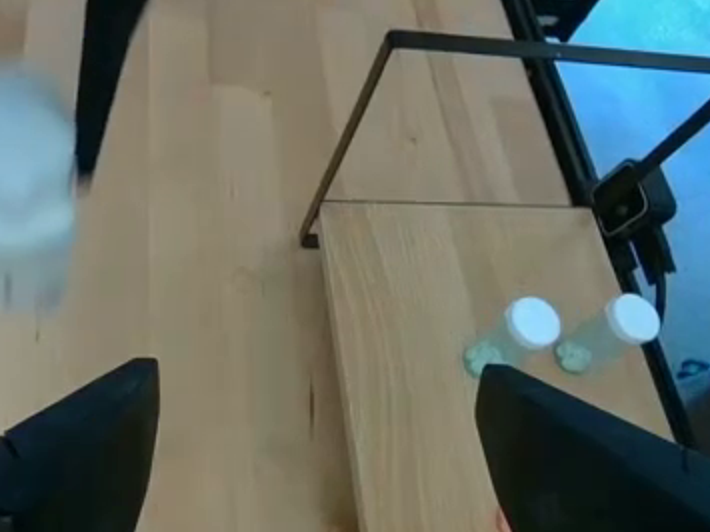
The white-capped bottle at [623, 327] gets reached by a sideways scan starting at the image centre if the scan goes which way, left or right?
right
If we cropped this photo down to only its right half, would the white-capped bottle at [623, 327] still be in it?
yes
